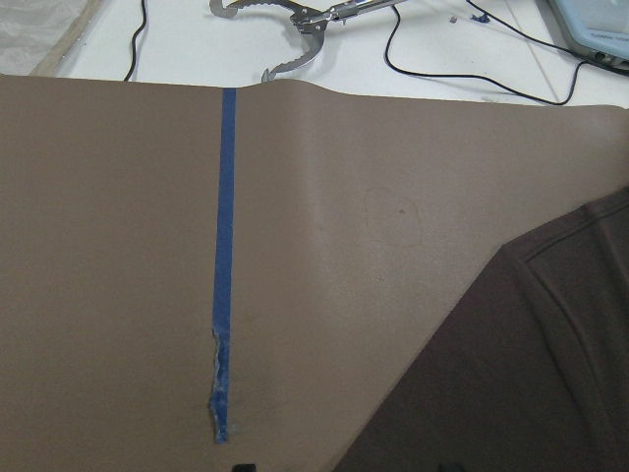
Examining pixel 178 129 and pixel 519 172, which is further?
pixel 519 172

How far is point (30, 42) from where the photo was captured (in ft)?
1.60

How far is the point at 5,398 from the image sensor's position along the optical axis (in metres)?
0.22

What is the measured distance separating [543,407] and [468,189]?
0.15 metres

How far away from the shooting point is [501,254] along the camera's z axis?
311mm

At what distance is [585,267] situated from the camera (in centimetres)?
31.3

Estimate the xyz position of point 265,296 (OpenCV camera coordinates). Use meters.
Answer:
(-0.029, 0.034, 0.271)

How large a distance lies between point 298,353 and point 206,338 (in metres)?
0.05

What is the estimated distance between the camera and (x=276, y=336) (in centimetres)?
25.9

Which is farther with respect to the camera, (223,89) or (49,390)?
(223,89)

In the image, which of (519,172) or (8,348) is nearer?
(8,348)

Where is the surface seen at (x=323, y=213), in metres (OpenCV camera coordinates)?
(0.006, -0.017, 0.309)

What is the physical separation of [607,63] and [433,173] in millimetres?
474

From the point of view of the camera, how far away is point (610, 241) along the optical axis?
0.33 meters

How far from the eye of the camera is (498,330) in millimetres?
280

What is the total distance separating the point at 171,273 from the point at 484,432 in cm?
19.6

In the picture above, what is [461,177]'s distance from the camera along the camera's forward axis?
0.34 m

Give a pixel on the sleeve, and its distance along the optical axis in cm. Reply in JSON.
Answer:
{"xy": [520, 374], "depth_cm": 26.6}
